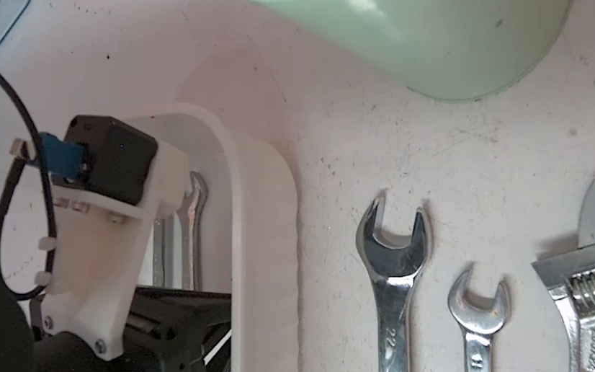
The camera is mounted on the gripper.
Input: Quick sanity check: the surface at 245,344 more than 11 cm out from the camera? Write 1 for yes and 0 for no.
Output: 1
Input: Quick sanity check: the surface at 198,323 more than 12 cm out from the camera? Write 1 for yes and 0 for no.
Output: 1
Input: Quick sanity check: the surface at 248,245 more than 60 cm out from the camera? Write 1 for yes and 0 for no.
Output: 0
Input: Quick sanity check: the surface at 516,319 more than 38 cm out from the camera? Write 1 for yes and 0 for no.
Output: 0
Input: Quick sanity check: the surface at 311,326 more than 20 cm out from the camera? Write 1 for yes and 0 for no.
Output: 1
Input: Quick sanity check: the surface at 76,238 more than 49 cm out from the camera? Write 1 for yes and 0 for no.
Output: 0
